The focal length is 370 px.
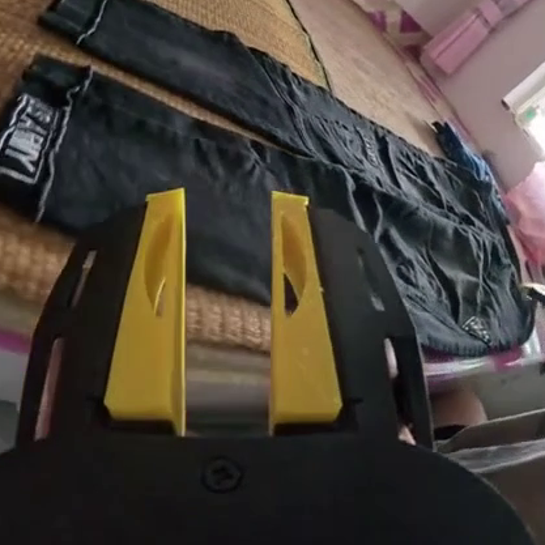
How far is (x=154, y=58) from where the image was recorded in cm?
47.0

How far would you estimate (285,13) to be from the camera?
3.481ft

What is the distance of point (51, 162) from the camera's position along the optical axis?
0.901 feet

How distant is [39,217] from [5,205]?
0.112 ft

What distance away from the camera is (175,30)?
0.544 m

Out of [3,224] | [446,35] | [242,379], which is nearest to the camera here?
[3,224]

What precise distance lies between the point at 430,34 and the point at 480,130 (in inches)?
47.97

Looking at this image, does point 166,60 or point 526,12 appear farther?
point 526,12

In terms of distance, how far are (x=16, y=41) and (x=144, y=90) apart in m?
0.188

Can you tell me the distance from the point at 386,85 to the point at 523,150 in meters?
1.850

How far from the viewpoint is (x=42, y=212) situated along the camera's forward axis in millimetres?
264

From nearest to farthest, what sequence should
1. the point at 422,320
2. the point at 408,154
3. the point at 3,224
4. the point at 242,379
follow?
the point at 3,224 < the point at 242,379 < the point at 422,320 < the point at 408,154

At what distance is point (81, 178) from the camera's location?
310mm

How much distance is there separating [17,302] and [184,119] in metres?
0.321

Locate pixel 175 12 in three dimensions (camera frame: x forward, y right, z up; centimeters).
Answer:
(59.1, -18.6, 50.8)

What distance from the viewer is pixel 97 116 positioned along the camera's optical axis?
0.357 m

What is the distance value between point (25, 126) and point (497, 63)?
3.686m

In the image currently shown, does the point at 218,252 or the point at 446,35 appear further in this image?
the point at 446,35

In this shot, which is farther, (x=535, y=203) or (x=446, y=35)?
(x=446, y=35)

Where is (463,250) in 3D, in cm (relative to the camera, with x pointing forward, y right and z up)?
(92.6, 51.0, 4.1)

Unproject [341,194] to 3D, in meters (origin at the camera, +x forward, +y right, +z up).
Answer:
(0.620, 0.120, 0.131)

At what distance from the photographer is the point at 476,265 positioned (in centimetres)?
95.1

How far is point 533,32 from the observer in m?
2.322
